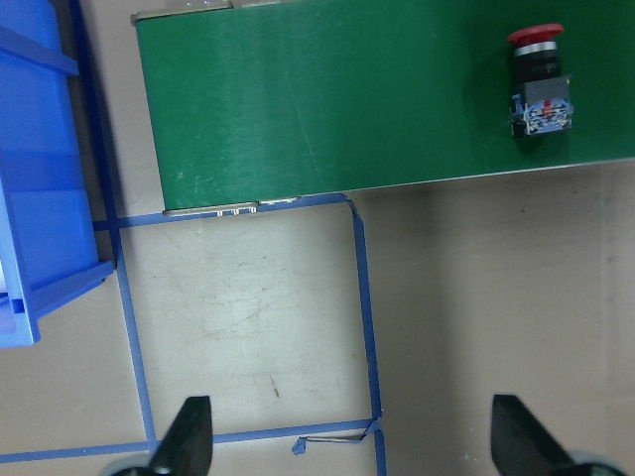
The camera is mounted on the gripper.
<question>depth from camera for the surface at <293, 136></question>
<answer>That's 0.371m.</answer>
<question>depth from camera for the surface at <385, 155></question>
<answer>That's 0.372m.</answer>
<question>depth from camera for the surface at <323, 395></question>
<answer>That's 0.478m.</answer>
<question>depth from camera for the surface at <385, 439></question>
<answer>That's 0.486m.</answer>
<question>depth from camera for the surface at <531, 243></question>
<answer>That's 0.454m.</answer>
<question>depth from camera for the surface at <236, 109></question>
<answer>That's 0.368m.</answer>
